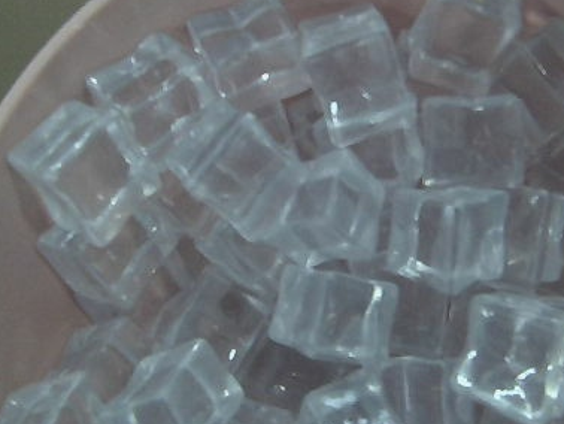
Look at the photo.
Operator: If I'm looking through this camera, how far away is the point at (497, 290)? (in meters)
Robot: 0.170 meters.
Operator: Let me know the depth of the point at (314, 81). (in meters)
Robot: 0.168 meters.
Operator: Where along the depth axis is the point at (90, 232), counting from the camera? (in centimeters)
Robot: 16.0 centimeters.
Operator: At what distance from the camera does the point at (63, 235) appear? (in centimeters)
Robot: 16.4 centimeters.
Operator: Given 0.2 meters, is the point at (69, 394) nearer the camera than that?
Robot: Yes.
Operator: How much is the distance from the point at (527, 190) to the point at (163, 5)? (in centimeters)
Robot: 9.9 centimeters.
